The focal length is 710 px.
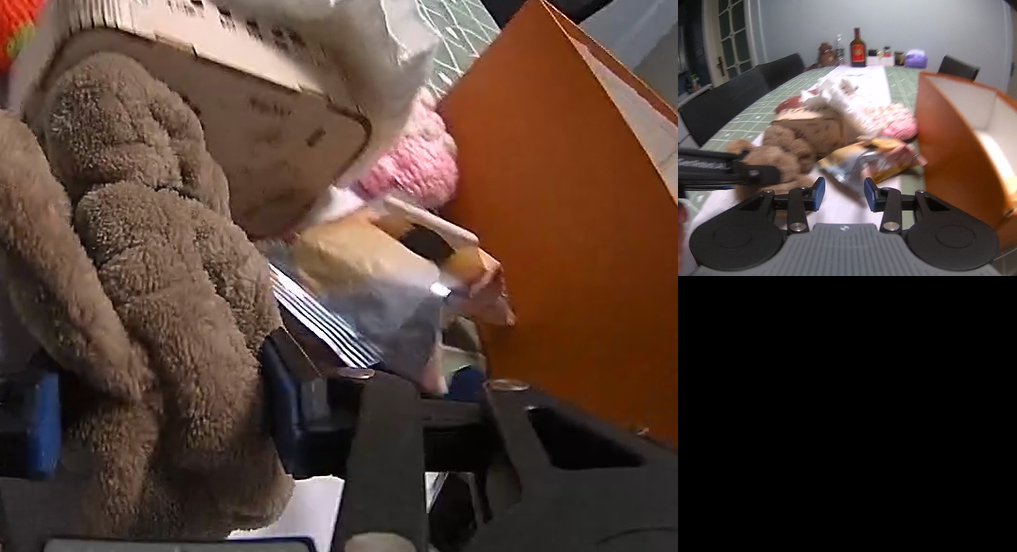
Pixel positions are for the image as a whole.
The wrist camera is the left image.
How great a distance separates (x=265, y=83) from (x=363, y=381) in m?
0.129

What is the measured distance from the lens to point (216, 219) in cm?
15.3

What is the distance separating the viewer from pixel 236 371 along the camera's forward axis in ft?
0.431

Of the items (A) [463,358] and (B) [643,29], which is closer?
(A) [463,358]

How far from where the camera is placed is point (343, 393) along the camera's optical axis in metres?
0.114

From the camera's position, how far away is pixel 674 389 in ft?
0.840

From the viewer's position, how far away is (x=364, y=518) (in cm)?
7.3

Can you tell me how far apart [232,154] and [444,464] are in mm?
156

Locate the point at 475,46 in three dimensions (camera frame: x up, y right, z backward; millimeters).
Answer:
(211, 137, -642)

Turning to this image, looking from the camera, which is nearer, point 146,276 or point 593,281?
point 146,276

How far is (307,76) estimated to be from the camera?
228mm

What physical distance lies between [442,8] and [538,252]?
16.10 inches

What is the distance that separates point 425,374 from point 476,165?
0.168 metres

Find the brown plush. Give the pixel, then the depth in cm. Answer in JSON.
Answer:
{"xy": [134, 244], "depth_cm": 13.4}

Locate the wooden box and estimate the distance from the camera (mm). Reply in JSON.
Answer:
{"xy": [220, 103], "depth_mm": 214}

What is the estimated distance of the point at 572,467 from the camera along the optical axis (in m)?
0.092

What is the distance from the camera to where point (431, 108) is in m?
0.394

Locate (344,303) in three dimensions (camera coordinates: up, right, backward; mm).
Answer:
(-10, 2, -247)
